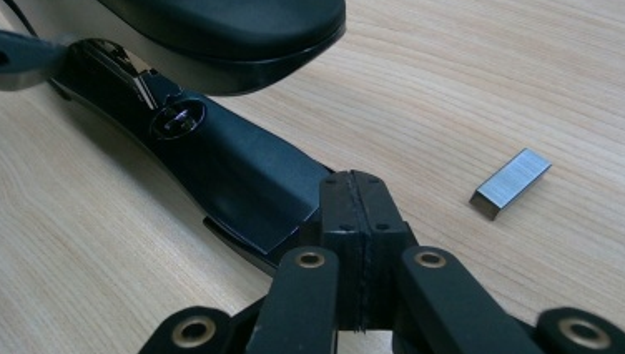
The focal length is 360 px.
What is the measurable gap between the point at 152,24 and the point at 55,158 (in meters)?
0.149

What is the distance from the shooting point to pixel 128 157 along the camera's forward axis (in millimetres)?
183

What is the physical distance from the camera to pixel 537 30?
21.9cm

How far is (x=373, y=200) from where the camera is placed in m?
0.074

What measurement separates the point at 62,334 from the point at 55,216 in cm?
5.6

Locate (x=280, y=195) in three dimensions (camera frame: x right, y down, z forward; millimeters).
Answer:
(-13, 7, 145)

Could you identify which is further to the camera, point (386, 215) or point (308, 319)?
point (386, 215)

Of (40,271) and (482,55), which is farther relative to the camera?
(482,55)

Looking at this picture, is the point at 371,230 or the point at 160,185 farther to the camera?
the point at 160,185

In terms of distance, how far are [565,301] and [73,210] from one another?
20.6 centimetres

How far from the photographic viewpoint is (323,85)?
8.02 inches

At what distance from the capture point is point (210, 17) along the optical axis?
2.66 inches

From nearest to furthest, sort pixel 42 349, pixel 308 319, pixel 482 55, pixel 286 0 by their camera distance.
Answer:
pixel 308 319 < pixel 286 0 < pixel 42 349 < pixel 482 55

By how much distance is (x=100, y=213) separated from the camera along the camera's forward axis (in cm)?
16.5

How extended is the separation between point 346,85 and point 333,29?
5.50 inches

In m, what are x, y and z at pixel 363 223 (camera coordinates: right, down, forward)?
(0.009, 0.008, 0.066)

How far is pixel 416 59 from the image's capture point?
211 mm

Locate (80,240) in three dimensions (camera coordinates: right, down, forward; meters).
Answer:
(-0.100, 0.027, 0.157)

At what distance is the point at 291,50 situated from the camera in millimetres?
64

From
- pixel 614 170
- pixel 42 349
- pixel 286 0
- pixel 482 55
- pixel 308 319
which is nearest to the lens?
pixel 308 319

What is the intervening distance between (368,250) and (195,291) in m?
0.100

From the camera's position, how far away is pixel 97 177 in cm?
17.7

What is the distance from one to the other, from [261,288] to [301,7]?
0.344 feet
